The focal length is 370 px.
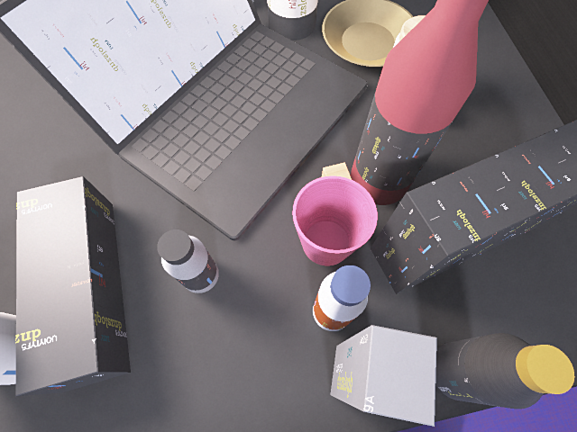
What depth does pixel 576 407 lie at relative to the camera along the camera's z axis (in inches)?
46.14

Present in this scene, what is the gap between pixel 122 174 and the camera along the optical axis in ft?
1.580

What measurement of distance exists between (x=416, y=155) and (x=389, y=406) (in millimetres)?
234

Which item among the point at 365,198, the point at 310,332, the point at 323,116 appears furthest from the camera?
the point at 323,116

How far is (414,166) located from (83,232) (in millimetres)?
344

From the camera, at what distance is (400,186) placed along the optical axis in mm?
421

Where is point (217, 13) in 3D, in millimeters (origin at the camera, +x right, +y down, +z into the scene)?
(-99, -284, 517)

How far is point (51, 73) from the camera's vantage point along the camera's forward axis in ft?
1.309

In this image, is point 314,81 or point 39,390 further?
point 314,81

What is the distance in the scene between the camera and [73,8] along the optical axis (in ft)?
1.292

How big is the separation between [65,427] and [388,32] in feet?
2.170

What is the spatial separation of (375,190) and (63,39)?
1.254 feet

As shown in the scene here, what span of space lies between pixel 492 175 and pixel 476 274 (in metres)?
0.163

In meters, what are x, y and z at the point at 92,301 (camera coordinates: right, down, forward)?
(-0.183, 0.080, 0.344)

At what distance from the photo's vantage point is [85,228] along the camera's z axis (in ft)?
1.223

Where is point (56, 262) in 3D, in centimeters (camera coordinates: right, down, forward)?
(-22.6, 4.5, 35.9)

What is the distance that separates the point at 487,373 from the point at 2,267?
512mm

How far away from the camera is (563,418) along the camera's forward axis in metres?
1.159

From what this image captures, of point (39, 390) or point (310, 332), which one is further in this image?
point (310, 332)

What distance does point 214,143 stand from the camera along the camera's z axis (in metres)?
0.485

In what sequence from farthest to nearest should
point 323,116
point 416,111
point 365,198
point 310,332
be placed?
point 323,116 → point 310,332 → point 365,198 → point 416,111

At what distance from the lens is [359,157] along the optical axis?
0.421m
